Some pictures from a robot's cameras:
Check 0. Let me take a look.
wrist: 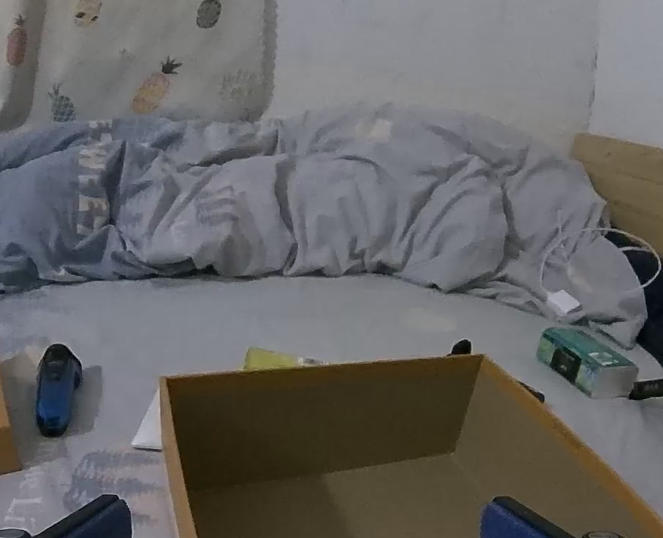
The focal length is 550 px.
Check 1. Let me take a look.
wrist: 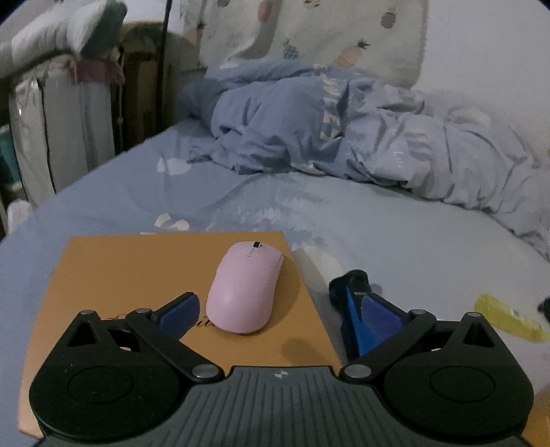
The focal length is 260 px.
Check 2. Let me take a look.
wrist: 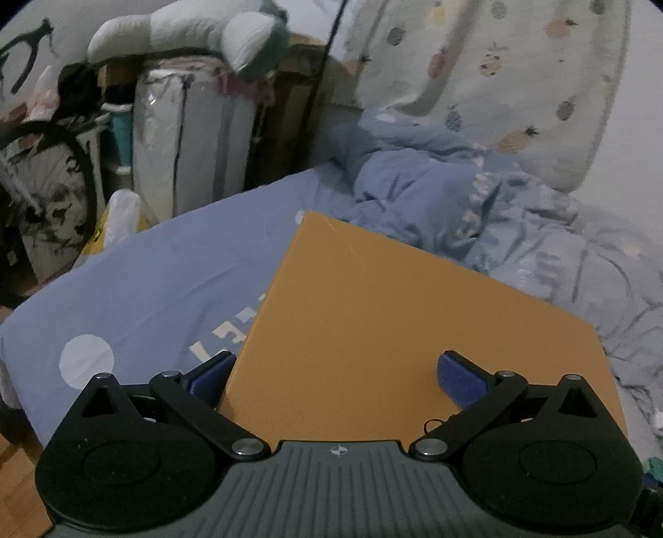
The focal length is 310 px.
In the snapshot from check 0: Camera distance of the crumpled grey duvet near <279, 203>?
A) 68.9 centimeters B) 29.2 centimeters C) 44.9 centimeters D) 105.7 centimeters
D
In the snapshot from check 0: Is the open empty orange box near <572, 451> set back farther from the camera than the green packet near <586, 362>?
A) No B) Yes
A
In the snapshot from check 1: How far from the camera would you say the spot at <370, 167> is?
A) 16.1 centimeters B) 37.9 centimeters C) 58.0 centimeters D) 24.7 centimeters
C
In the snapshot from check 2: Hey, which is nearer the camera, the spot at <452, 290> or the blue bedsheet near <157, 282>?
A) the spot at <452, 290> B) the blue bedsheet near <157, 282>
A
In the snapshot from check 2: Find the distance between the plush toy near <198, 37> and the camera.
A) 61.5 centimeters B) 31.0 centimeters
A
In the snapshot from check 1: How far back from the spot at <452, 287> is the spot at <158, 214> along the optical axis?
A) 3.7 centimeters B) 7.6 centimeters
B
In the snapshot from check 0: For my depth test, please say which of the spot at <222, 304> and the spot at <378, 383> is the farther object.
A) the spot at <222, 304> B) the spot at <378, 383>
A
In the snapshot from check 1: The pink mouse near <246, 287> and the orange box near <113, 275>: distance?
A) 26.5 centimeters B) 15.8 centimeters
B
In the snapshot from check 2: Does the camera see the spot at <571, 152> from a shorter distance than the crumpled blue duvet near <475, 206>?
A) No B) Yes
A
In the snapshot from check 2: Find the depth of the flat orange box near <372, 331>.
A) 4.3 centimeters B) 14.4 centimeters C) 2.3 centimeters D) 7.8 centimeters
B
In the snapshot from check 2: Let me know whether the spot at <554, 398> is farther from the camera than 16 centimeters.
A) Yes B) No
B
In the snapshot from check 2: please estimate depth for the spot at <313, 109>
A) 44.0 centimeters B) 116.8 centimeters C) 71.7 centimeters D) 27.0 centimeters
B
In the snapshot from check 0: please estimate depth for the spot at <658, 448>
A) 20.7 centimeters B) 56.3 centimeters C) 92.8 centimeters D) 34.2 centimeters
B
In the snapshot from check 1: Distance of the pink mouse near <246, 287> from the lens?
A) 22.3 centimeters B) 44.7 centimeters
A
